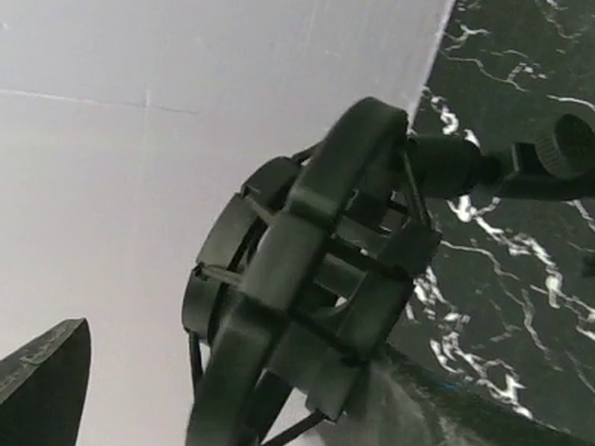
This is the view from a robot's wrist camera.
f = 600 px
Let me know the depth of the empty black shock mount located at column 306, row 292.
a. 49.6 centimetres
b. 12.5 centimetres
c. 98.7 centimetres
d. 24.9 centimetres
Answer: b
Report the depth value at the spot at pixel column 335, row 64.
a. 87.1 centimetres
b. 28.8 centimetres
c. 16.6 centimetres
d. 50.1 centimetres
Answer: d
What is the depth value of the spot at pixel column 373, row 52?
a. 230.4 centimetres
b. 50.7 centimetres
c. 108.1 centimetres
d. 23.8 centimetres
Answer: b
